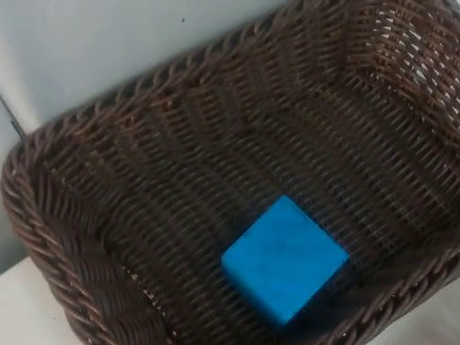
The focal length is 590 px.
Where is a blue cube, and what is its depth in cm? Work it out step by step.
Location: (284, 259)
Opposite edges: (249, 228), (314, 293)
Apparent size = sqrt((314 - 249)^2 + (293 - 228)^2) = 92 px
Real size ≈ 4.8 cm
Depth = focal length * real size / apparent size = 590 * 4.8 / 92 = 30.8 cm
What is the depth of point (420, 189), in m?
0.376
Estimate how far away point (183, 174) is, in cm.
37.1
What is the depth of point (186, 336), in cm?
33.6
